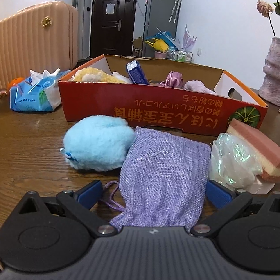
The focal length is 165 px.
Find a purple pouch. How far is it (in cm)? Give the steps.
Pixel: (164, 176)
Opposite edges: (119, 176), (204, 194)
Span in pixels = √((204 - 119)² + (194 - 176)²) = 87 px
True span ≈ 7.6 cm
Distance = focal length · true span / span in pixels = 165 · 7.6 / 87 = 14.4 cm
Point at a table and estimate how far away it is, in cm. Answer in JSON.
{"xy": [23, 148], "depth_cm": 17.9}
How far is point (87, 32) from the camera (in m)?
3.273
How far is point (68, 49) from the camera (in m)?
0.334
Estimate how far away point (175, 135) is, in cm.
23.9
